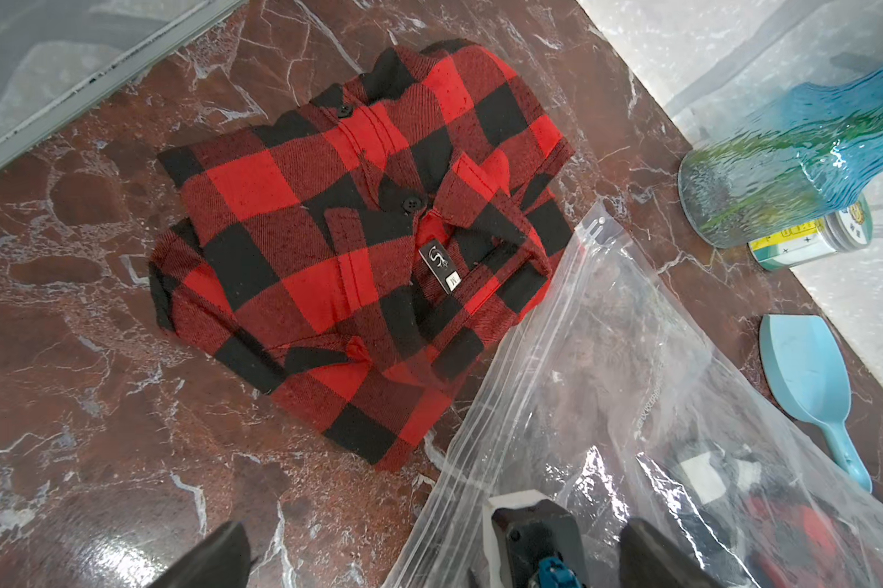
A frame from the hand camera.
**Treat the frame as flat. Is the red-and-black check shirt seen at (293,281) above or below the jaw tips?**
Above

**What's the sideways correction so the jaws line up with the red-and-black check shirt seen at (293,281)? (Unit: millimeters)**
Left by 85 mm

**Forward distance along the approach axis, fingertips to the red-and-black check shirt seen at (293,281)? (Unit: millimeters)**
151 mm

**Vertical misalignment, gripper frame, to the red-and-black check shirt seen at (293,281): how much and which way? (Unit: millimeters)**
Up by 10 mm

